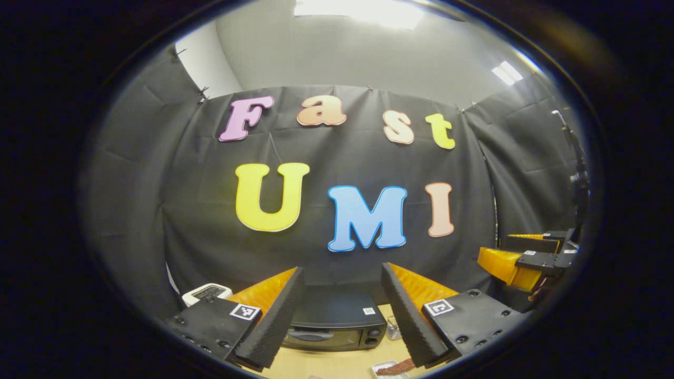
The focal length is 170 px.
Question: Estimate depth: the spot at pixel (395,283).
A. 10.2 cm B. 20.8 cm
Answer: A

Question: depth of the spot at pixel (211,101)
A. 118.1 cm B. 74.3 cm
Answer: B

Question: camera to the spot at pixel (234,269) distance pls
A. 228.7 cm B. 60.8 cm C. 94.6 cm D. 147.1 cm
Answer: B

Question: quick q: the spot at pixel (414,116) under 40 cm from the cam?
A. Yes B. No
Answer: B

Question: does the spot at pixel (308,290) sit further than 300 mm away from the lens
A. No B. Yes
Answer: B

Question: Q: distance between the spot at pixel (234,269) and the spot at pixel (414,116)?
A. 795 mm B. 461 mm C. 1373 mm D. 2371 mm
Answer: C

